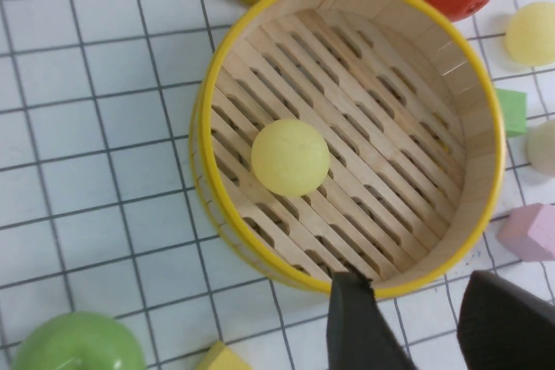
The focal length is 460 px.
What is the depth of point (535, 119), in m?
0.429
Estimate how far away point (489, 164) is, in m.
0.338
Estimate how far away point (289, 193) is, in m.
0.304
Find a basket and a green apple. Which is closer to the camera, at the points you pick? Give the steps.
Basket: at (363, 67), depth ≈ 36.3 cm
Green apple: at (81, 340), depth ≈ 26.4 cm
Comparison: 26.4 < 36.3
Closer to the camera: green apple
